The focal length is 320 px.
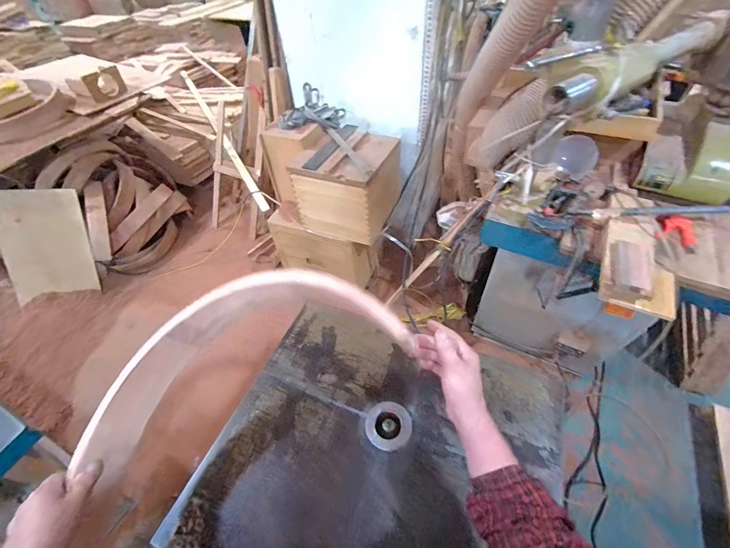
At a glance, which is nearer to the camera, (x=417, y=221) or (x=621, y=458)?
(x=621, y=458)

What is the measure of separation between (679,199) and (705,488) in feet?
3.70

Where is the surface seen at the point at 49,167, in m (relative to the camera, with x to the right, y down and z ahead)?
(-1.658, -0.562, 1.696)

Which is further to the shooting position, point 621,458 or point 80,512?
point 621,458

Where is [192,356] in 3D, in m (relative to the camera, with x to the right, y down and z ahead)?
(-0.317, 0.151, 0.592)

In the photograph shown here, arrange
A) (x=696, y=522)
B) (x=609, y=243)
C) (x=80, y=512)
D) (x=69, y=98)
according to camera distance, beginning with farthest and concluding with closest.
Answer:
(x=69, y=98) → (x=696, y=522) → (x=609, y=243) → (x=80, y=512)

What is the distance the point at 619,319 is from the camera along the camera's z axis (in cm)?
123.8

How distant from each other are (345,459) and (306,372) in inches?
8.11

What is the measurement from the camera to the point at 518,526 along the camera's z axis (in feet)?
1.15

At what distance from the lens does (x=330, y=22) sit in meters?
1.35

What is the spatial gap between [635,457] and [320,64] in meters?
2.14

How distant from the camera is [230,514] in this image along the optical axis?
57.7 cm

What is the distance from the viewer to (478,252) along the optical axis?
140.6 cm

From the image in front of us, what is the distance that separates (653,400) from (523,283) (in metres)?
0.84

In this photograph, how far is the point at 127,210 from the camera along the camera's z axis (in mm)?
1930

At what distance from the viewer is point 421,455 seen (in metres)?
0.62

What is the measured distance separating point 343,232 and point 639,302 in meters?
1.08

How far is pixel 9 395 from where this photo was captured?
54.78 inches

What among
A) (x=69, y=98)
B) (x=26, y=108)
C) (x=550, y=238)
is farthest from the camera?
(x=69, y=98)

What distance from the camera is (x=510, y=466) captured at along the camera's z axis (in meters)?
0.39

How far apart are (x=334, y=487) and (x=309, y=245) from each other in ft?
3.71

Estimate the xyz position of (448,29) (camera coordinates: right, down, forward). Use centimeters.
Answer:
(31.4, -92.5, 122.0)

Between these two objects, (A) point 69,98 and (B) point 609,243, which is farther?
(A) point 69,98
